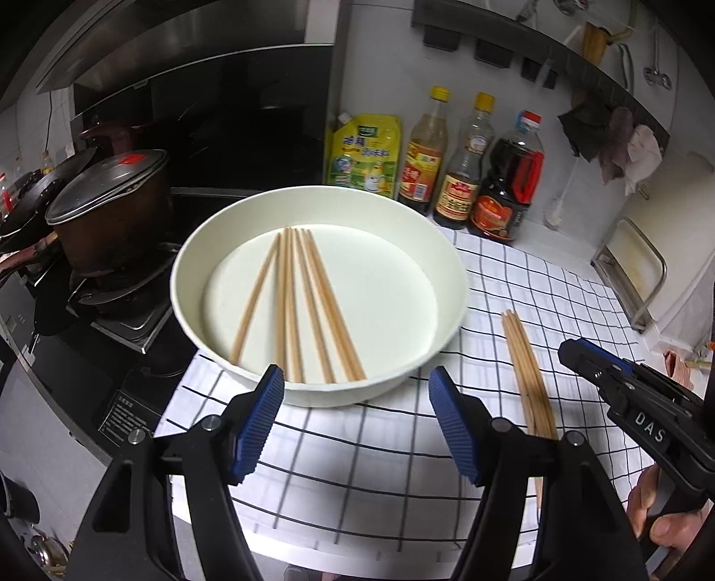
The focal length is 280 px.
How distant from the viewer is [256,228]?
34.3cm

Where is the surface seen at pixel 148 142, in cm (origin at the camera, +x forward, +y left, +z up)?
(42.1, 49.0, 37.1)

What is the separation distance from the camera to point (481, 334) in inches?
12.19

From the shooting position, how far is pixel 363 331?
26.7 centimetres

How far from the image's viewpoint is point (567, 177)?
1.329 ft

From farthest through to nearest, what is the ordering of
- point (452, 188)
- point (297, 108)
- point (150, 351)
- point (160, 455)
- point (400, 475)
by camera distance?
point (452, 188) → point (297, 108) → point (150, 351) → point (400, 475) → point (160, 455)

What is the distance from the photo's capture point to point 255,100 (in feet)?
1.174

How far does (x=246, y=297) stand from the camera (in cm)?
27.7

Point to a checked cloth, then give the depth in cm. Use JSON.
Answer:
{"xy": [358, 447], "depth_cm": 20.7}

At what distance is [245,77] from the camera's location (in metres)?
0.325

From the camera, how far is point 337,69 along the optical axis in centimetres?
33.2

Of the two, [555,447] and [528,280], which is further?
[528,280]

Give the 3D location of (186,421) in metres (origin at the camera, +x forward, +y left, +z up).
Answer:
(0.190, 0.150, -0.106)

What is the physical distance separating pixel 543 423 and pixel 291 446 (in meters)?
0.260

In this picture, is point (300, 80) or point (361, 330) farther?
point (300, 80)

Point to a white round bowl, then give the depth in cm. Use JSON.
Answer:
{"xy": [384, 313], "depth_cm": 28.8}

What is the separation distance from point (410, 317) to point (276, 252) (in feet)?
0.594

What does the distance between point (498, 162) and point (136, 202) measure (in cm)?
52.3

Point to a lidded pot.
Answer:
(107,201)

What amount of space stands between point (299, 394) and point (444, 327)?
150mm
